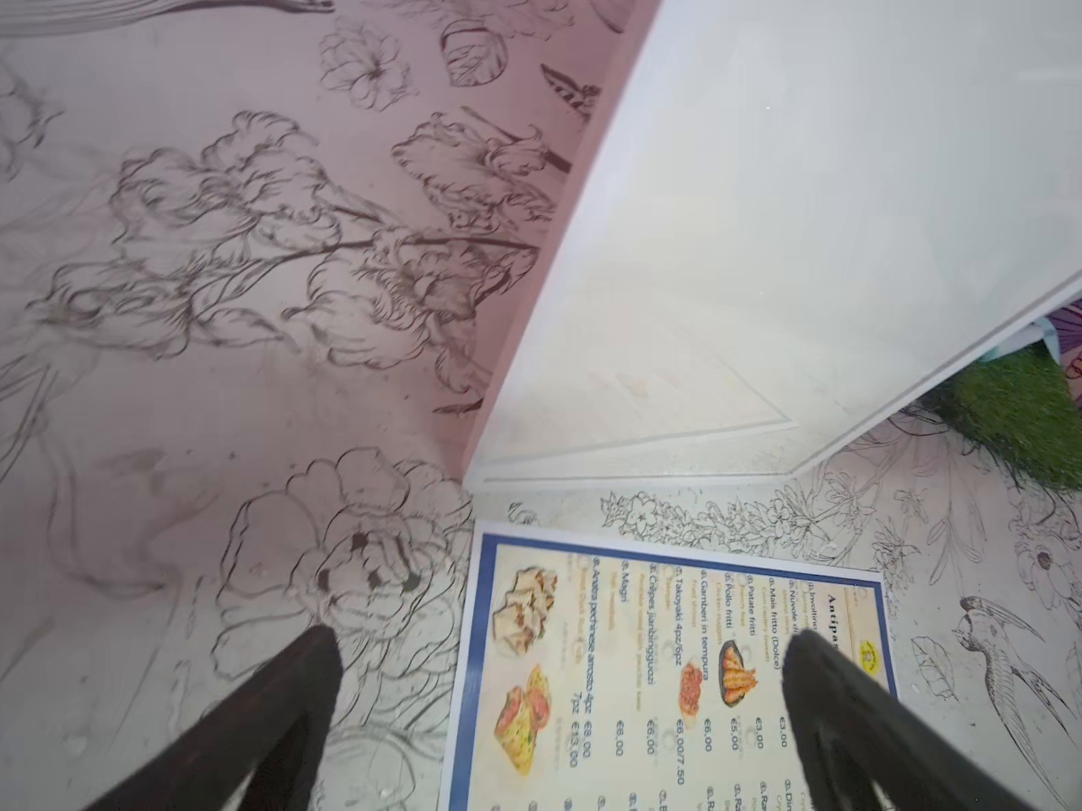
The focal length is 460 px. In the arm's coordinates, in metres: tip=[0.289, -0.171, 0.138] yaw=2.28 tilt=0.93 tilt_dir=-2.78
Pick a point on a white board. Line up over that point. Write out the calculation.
White board: at (781, 244)
Going straight down, the gripper lands at: (445, 623)
Error right in the picture ≈ 0.062 m
Error up in the picture ≈ 0.103 m
Picture right, in the arm's axes = (cos(yaw), sin(yaw)) = (cos(2.28), sin(2.28)) = (-0.651, 0.759)
Picture up, in the arm's axes = (-sin(yaw), cos(yaw)) = (-0.759, -0.651)
Move = error right * picture right + error up * picture up = 0.062 * (-0.651, 0.759) + 0.103 * (-0.759, -0.651) = (-0.119, -0.020) m
New position = tip + move = (0.289, -0.171) + (-0.119, -0.020) = (0.170, -0.191) m
Length of the move = sqrt((-0.119)^2 + (-0.020)^2) = 0.121 m
Lined up already (within 0.02 m)? 0.121 >= 0.02, so no
